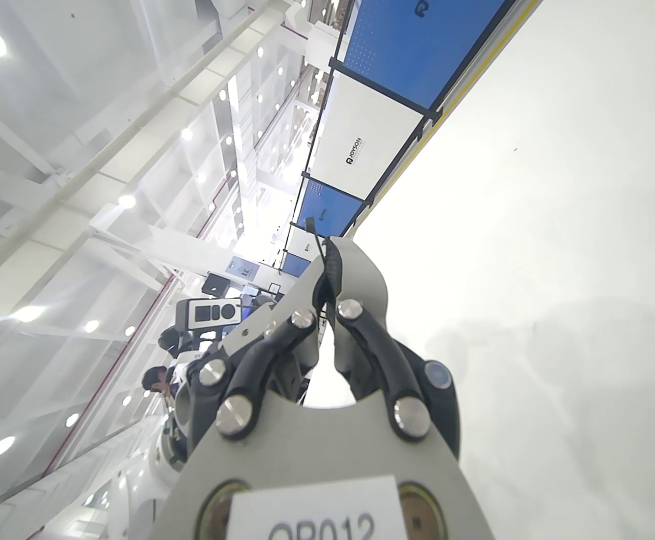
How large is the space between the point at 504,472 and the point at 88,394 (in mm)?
8666

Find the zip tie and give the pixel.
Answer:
[314, 233]

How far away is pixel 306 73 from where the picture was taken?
6.97m

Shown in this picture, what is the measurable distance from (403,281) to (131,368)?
8.29m

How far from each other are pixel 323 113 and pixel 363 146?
56.7 cm

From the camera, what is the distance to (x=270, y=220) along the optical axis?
7058mm

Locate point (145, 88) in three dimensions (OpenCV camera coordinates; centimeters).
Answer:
(-376.2, -342.0, 457.6)

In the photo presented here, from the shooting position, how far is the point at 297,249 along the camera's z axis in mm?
5082

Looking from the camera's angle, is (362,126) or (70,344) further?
(70,344)

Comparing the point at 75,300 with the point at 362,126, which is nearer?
the point at 362,126

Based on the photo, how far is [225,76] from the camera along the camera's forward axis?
5367 millimetres

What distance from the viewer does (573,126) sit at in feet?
0.59

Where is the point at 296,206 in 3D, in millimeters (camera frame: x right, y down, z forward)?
(-586, -879, 3938)

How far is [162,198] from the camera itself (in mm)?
5797

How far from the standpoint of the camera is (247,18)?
568.8 cm

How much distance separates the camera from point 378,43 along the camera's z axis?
1.87 metres

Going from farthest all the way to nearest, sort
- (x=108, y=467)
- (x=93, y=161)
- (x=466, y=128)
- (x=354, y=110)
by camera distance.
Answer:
(x=108, y=467), (x=93, y=161), (x=354, y=110), (x=466, y=128)

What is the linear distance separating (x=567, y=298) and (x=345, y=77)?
2606 millimetres
